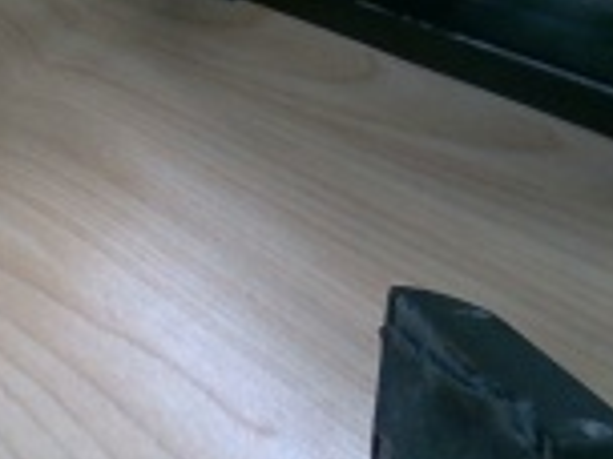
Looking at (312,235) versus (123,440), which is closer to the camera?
(123,440)

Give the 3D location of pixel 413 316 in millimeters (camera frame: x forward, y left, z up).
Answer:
(98, -11, -9)

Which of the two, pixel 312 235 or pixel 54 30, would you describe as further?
pixel 54 30

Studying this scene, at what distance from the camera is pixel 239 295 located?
0.670ft

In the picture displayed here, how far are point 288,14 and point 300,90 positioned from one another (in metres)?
0.03

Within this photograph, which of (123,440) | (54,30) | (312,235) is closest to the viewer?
(123,440)

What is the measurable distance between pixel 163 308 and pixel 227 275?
0.67 inches

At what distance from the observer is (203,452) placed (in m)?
0.18

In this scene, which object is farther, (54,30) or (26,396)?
(54,30)

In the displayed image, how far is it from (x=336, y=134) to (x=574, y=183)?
56 millimetres

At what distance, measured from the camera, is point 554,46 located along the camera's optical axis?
221mm

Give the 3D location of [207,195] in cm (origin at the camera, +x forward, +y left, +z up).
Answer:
(22.5, 2.6, 0.9)

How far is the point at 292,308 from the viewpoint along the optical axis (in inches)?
7.89

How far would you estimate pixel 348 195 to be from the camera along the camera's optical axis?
0.716 feet

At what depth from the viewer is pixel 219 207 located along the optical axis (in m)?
0.22

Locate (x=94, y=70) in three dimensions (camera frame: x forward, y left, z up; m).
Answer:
(0.261, 0.064, 0.048)

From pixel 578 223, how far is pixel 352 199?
4.8 centimetres

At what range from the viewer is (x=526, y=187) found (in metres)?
0.21

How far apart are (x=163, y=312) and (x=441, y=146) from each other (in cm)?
7.7

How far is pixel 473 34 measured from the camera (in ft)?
0.75

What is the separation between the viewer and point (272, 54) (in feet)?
0.83

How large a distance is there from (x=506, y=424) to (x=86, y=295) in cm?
14.9

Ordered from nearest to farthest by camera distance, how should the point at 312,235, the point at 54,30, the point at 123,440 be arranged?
the point at 123,440, the point at 312,235, the point at 54,30
